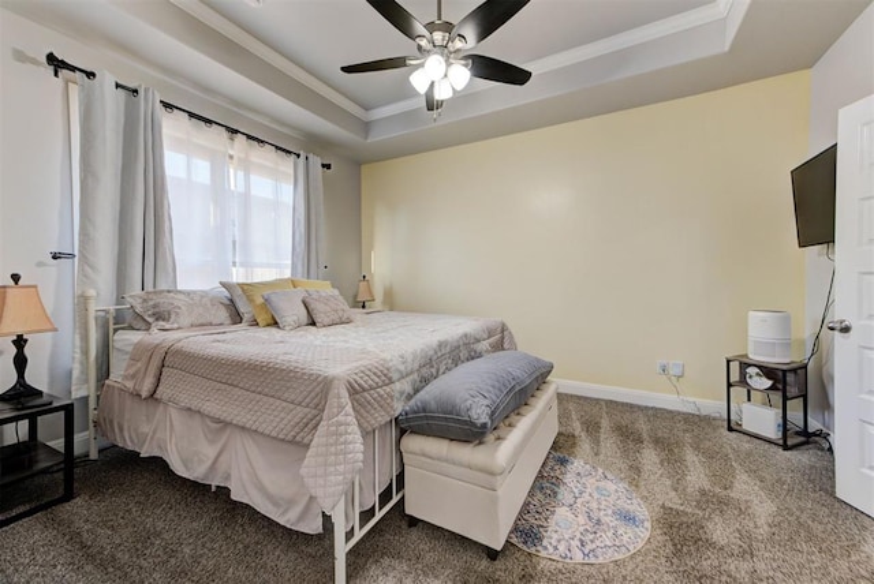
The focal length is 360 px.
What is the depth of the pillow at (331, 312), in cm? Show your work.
Edge pixels: (307, 310), (352, 311)
Physical size ≈ 33.9 cm
Size in the image = √((352 − 307)² + (311 − 310)²) = 45 px
Depth = focal length × physical size / size in the image = 360 × 33.9 / 45 = 271.2 cm
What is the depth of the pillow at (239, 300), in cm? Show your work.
Edge pixels: (228, 281), (252, 324)
Physical size ≈ 37.1 cm
Size in the image = √((252 − 228)² + (324 − 281)²) = 49 px
Depth = focal length × physical size / size in the image = 360 × 37.1 / 49 = 272.6 cm
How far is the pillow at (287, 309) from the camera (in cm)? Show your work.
Edge pixels: (263, 298), (307, 290)
Physical size ≈ 31.7 cm
Size in the image = √((307 − 263)² + (298 − 290)²) = 45 px
Depth = focal length × physical size / size in the image = 360 × 31.7 / 45 = 253.6 cm
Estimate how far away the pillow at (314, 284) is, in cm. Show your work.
Edge pixels: (291, 283), (332, 286)
Physical size ≈ 36.2 cm
Size in the image = √((332 − 291)² + (286 − 283)²) = 41 px
Depth = focal length × physical size / size in the image = 360 × 36.2 / 41 = 317.9 cm
